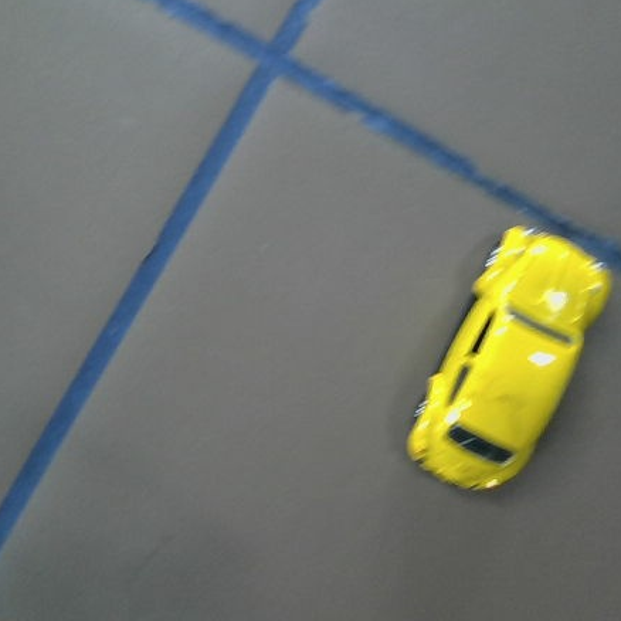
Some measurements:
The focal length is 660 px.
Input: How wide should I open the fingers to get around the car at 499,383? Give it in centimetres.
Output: 5.0 cm.
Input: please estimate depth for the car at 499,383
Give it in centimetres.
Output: 28.1 cm.
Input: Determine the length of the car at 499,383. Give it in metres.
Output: 0.119 m.
